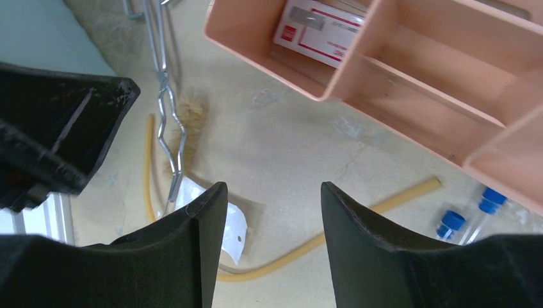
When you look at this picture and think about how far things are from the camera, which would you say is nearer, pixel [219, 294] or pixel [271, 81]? I'd say pixel [271, 81].
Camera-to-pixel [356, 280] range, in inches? Depth: 3.2 inches.
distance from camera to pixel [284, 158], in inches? 9.8 inches or so.
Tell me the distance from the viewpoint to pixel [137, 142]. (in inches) It's 12.7 inches away.
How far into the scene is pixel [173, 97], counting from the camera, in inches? Maybe 11.3 inches.
